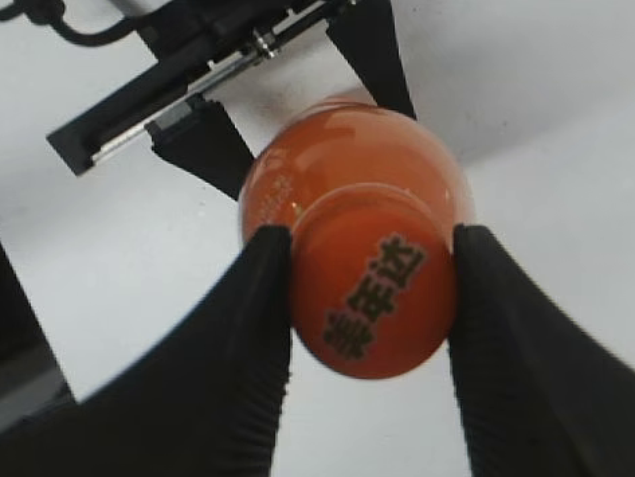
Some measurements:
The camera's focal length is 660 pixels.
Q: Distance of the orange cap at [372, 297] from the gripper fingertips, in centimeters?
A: 2 centimeters
